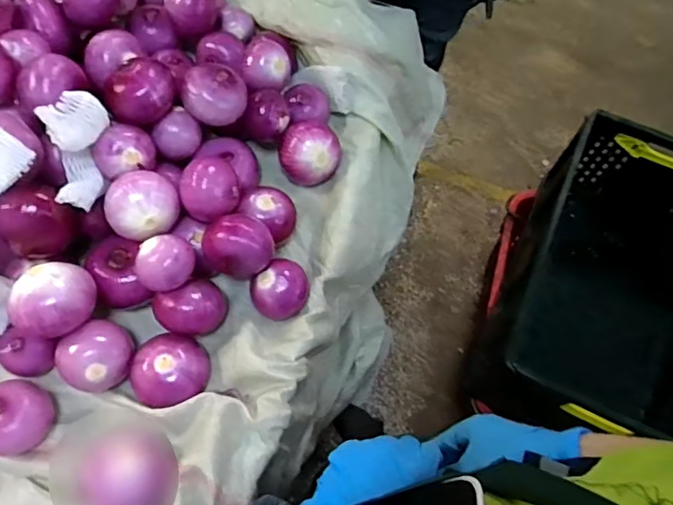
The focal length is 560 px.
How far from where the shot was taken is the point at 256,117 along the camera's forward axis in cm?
78.5

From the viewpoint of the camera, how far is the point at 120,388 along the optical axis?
27.12 inches

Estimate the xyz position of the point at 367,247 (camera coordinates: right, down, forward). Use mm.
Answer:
(45, -7, 833)

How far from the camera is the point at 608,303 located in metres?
1.352

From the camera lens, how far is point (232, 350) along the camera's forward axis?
0.686 m

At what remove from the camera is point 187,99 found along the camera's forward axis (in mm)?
719

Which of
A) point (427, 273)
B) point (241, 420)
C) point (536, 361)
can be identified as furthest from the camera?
point (427, 273)

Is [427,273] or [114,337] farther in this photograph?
[427,273]

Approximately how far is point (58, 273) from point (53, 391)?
17.3cm

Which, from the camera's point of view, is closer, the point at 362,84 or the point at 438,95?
the point at 362,84

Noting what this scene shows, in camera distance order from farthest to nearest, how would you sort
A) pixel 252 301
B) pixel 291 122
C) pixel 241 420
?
pixel 291 122 > pixel 252 301 > pixel 241 420

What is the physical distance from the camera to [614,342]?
1308mm

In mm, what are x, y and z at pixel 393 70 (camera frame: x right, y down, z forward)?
(86, -273, 856)

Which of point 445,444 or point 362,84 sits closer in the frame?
point 445,444

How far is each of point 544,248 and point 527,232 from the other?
0.622 ft

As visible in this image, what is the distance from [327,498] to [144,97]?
516 millimetres

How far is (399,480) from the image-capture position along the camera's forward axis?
0.431 m

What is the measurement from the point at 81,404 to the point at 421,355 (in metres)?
1.145

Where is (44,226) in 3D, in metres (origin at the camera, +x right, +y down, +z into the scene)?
(-0.350, -0.031, 0.664)

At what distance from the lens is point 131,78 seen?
0.696 meters

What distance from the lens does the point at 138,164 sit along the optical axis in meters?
0.697

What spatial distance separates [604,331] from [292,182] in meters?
0.900

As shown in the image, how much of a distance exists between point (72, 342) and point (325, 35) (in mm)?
544
